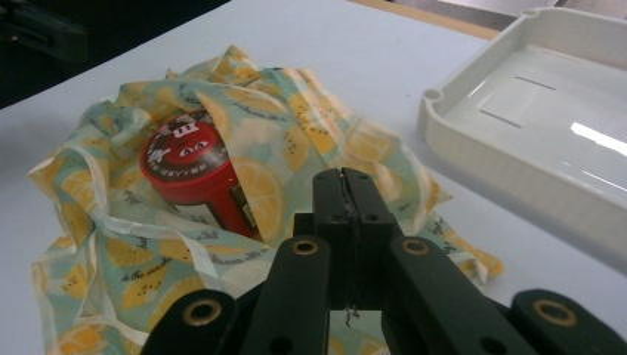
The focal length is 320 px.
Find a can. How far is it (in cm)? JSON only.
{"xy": [194, 173], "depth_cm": 17.7}
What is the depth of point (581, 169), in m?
0.23
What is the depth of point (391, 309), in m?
0.07
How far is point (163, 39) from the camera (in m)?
0.45
